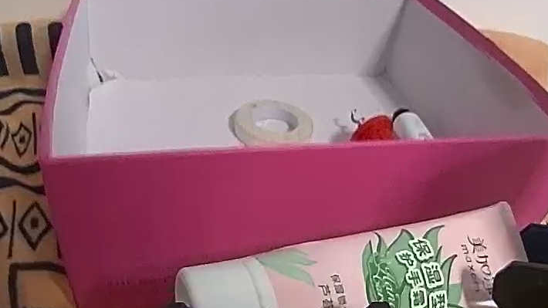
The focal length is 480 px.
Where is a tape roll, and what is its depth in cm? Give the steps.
Position in the image: (272, 121)
Edge pixels: (229, 124), (312, 120)
Size in pixels = sqrt((312 - 229)**2 + (124 - 120)**2) = 83 px
Physical size ~ 6.5 cm
Distance from the camera = focal length * physical size / size in pixels = 480 * 6.5 / 83 = 37.6 cm
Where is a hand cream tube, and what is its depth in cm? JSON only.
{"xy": [340, 291], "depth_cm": 13.5}
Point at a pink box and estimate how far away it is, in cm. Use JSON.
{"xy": [317, 206], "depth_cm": 20.9}
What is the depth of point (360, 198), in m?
0.213
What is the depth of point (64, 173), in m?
0.160
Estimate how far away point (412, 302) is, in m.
0.144
